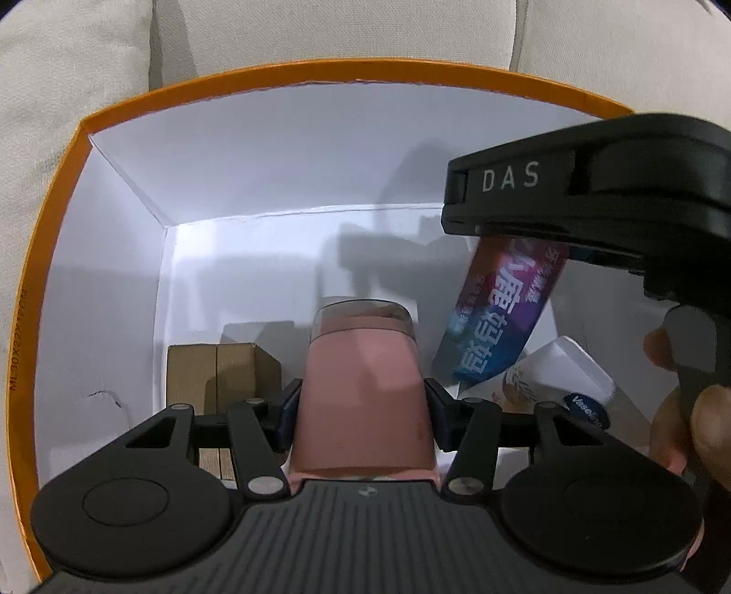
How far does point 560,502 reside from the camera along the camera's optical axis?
0.050m

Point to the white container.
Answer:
(564,379)

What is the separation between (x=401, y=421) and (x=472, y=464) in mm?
38

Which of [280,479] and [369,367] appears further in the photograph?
[369,367]

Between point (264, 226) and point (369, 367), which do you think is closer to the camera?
point (369, 367)

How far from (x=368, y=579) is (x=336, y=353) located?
0.276 feet

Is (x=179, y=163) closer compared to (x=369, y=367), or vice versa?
(x=369, y=367)

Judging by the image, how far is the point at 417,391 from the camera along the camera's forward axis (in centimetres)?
11.4

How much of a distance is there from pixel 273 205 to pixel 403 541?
0.208 metres

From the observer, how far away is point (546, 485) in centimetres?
5.5

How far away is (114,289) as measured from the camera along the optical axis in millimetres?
155

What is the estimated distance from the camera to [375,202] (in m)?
0.219

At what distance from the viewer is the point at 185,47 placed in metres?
0.227

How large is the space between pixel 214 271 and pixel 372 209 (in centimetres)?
11.1

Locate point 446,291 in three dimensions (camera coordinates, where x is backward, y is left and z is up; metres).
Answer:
(-0.204, -0.046, 0.010)

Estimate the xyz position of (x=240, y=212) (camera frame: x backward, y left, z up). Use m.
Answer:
(-0.214, 0.088, 0.065)

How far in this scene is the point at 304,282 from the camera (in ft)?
0.667

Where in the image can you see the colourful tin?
[495, 315]

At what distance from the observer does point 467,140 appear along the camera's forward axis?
0.561 ft
